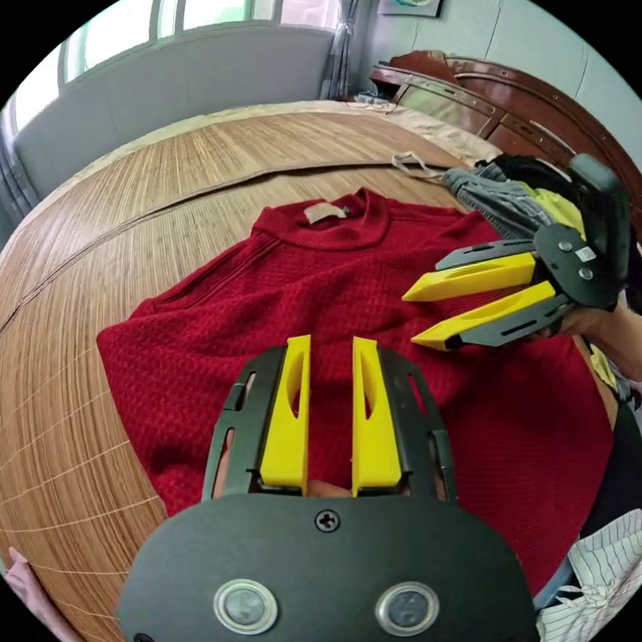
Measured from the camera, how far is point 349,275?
241 millimetres

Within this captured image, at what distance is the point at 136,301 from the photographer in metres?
0.236

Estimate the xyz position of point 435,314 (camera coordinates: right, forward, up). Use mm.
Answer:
(125, 227, 9)

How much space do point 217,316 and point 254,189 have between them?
0.299m

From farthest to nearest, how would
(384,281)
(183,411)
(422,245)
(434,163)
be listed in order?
(434,163)
(422,245)
(384,281)
(183,411)

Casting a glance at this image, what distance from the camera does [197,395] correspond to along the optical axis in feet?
0.526

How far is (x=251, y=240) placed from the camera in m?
0.277

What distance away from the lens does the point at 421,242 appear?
31.9cm

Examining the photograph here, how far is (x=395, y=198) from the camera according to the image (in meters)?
0.409

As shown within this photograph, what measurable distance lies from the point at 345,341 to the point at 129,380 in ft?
0.658

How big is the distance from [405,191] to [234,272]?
41.0 cm

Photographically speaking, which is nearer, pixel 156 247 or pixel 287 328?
pixel 287 328

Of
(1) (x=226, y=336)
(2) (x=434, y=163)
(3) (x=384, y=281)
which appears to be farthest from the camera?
(2) (x=434, y=163)

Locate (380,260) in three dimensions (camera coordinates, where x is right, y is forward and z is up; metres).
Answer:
(0.070, 0.255, 0.072)

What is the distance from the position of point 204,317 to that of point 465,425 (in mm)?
280

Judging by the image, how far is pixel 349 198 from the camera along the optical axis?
1.144ft

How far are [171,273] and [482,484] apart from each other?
1.464ft

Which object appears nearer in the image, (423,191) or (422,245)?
(422,245)

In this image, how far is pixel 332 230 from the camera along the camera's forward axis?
295 millimetres

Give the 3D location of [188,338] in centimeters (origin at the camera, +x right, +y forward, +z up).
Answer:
(-12.0, 18.4, -1.4)

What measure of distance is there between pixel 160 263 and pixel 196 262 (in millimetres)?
60

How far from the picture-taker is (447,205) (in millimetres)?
433

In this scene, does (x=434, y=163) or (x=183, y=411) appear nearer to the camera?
(x=183, y=411)
